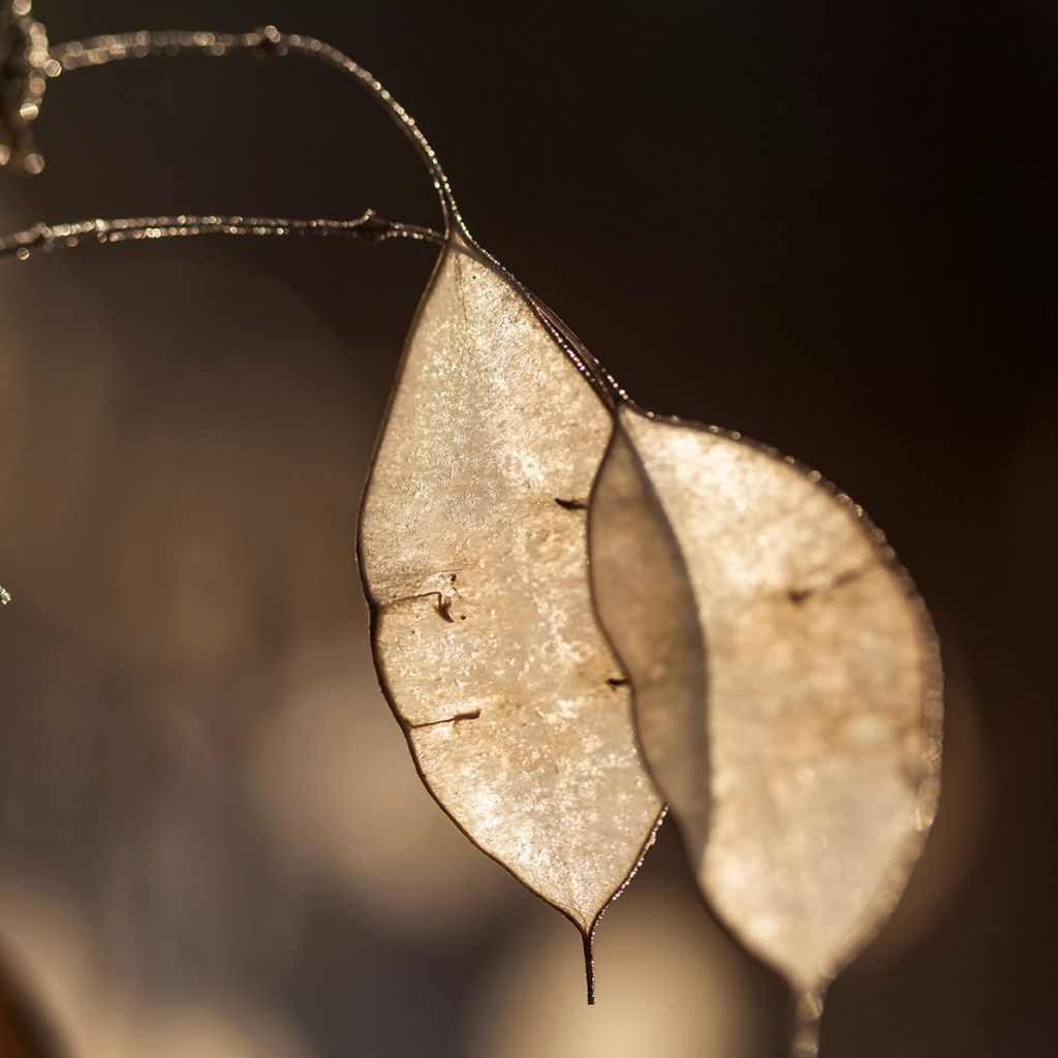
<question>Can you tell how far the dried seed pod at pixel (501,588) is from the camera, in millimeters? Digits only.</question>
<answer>121</answer>
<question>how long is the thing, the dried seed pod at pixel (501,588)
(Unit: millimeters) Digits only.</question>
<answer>53</answer>
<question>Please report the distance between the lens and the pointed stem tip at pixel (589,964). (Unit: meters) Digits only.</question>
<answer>0.118</answer>
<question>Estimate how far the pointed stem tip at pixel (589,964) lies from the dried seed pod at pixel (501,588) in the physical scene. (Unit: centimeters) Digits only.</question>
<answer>2.7</answer>
